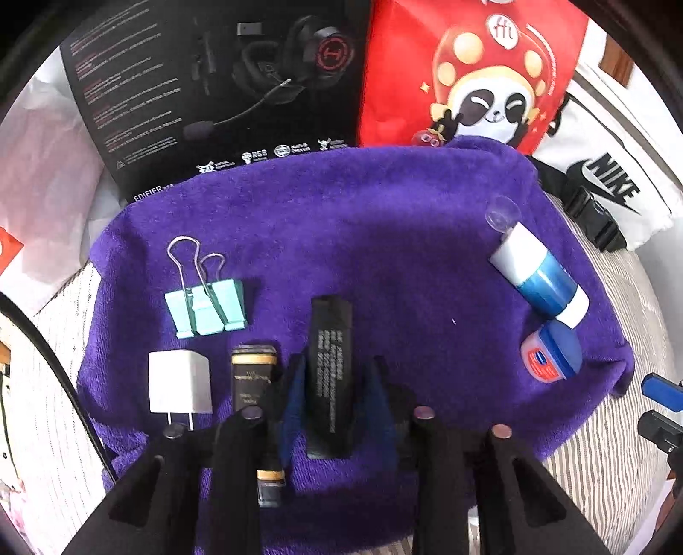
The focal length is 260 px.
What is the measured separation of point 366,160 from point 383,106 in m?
0.05

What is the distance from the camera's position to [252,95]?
13.2 cm

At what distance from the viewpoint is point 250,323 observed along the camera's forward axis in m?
0.13

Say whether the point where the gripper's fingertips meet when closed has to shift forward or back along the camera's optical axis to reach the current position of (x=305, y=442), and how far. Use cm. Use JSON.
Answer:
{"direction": "back", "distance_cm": 2.9}

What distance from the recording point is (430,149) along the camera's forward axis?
164 mm

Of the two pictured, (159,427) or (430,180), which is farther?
(430,180)

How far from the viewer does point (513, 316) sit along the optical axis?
143mm

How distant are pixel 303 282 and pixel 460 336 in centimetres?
9.4

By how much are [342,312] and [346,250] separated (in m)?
0.05

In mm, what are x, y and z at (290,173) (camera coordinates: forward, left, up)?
(152, 30, 78)

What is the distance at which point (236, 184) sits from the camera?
145 mm

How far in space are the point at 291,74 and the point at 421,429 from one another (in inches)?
8.04

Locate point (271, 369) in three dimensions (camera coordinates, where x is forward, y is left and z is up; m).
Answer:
(0.116, 0.031, -0.034)

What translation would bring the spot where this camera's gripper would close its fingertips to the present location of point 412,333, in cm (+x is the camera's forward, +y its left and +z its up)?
(0.6, -4.1, 1.5)

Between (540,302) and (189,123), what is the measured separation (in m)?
0.26

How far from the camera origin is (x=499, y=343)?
5.30 inches

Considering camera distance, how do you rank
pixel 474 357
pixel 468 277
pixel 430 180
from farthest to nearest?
1. pixel 430 180
2. pixel 468 277
3. pixel 474 357

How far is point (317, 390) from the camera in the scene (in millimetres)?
111

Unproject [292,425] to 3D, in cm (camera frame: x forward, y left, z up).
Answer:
(8.6, 1.6, -4.7)

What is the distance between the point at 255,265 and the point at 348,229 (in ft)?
0.20

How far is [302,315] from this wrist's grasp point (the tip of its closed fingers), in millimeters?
31

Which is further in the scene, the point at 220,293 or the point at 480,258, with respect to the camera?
the point at 480,258

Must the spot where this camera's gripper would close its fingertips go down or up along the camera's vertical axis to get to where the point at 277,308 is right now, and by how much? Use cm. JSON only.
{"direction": "up", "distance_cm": 2.8}

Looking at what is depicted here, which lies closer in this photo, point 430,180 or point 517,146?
point 430,180

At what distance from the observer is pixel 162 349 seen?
12.3 cm

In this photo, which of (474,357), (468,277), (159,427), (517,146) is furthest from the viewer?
(517,146)

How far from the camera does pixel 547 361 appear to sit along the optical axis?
0.359ft
